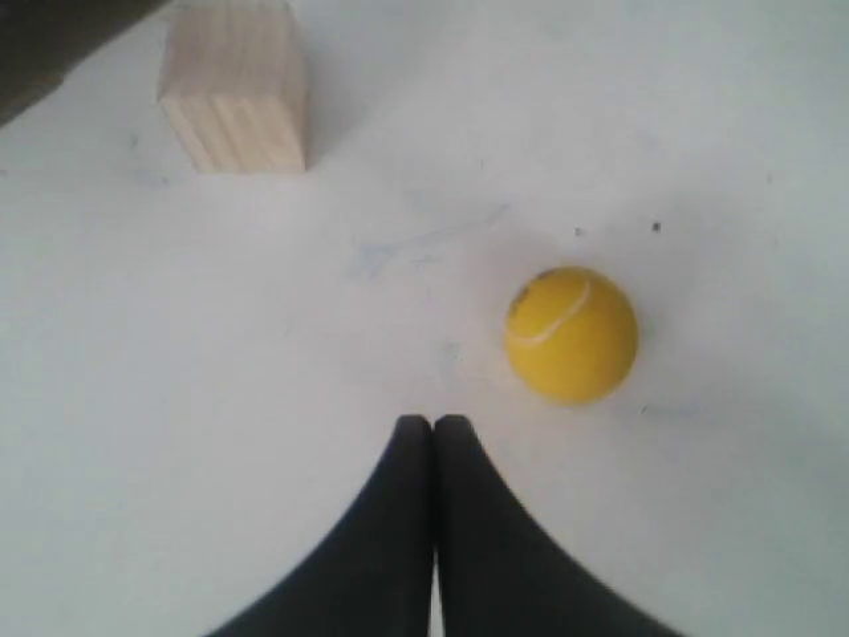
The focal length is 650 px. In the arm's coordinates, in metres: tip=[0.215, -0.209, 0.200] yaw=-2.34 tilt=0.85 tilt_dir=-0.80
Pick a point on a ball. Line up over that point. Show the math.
Ball: pixel (571, 336)
Spot straight below the gripper: (412, 564)
Error right in the picture: about 0.064 m
Error up in the picture: about 0.083 m
Picture right, in the arm's axes = (cos(yaw), sin(yaw)) = (cos(-2.34), sin(-2.34)) = (-0.696, -0.718)
Picture up, in the arm's axes = (-sin(yaw), cos(yaw)) = (0.718, -0.696)
Move = error right * picture right + error up * picture up = 0.064 * (-0.696, -0.718) + 0.083 * (0.718, -0.696) = (0.015, -0.104) m
Target = tip + move = (0.215, -0.209) + (0.015, -0.104) = (0.230, -0.313) m
Length of the move = sqrt(0.015^2 + (-0.104)^2) = 0.105 m
Lined up before moving (within 0.02 m)? 0.105 >= 0.02, so no
